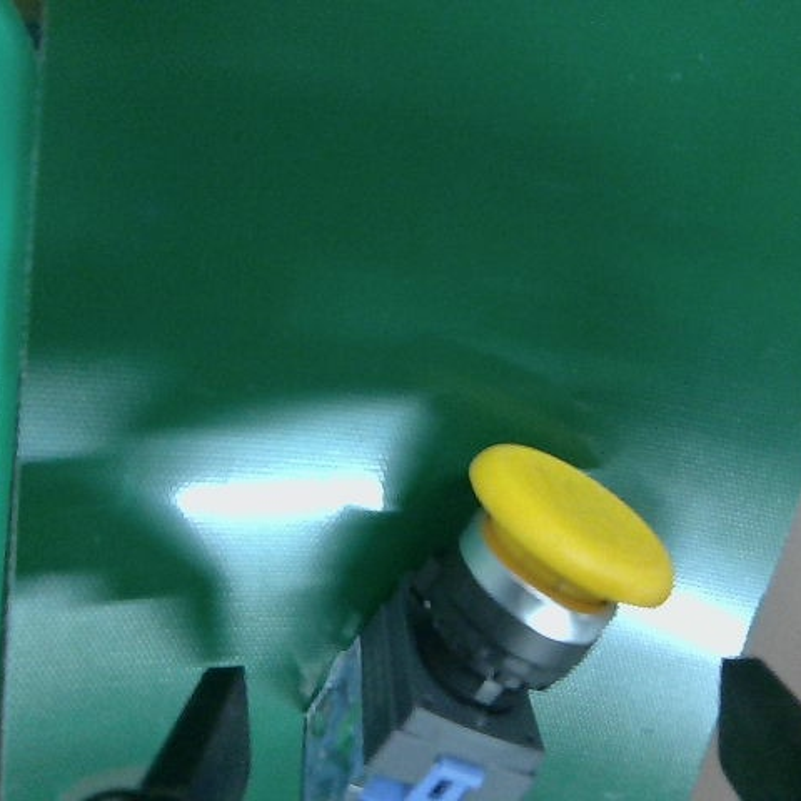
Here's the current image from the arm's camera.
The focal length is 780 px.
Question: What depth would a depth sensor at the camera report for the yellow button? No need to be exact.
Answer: approximately 12 centimetres

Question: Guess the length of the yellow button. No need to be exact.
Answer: approximately 4 centimetres

